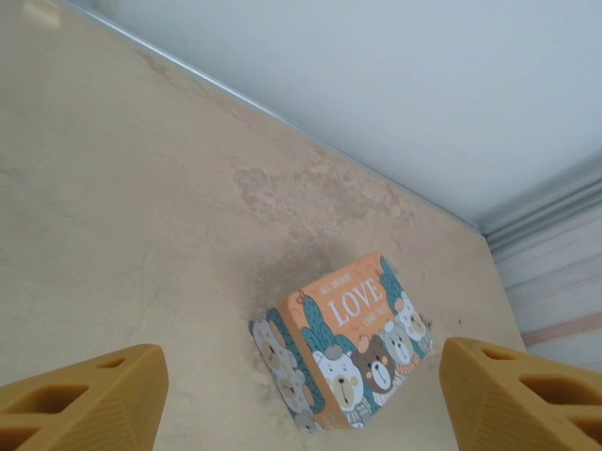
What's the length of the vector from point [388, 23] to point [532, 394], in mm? 599 millimeters
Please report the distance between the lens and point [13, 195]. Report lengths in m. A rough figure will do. 0.30 meters
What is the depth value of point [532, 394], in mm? 64 millimeters
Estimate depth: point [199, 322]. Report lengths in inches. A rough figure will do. 14 inches
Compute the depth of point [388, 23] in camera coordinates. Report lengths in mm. 551 millimeters
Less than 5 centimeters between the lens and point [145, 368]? no
